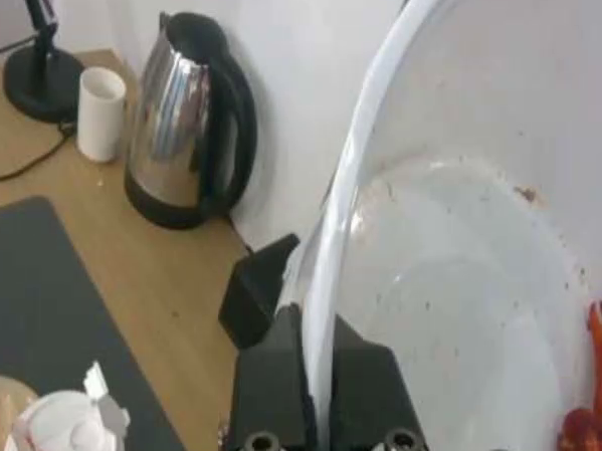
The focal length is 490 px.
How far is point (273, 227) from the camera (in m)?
0.80
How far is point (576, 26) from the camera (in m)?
0.17
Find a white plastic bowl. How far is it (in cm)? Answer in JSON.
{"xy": [566, 65], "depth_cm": 17.3}
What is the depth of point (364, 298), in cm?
17.9
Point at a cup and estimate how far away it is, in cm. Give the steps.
Pixel: (101, 85)
Edges: (79, 113), (124, 116)
Size in the image = √((124 − 79)² + (116 − 113)²) = 45 px
Real size ≈ 7.0 cm
Depth = focal length × real size / size in the image = 490 × 7.0 / 45 = 76.2 cm
